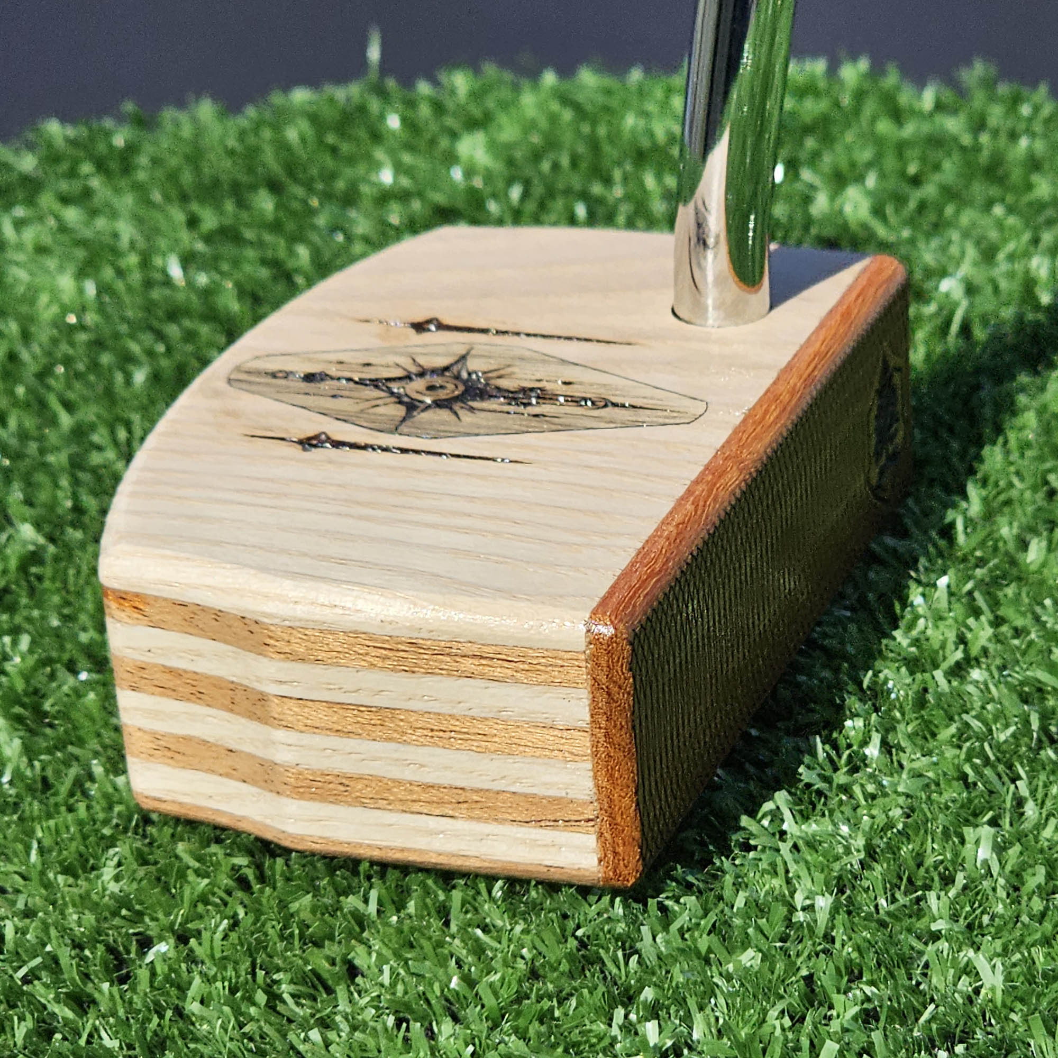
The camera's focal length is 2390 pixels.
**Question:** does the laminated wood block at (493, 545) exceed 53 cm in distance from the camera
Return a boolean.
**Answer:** False

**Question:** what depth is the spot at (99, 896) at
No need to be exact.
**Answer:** 24 cm

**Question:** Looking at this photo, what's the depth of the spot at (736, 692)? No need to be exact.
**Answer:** 23 cm

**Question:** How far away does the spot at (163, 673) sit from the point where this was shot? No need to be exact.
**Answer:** 22 cm

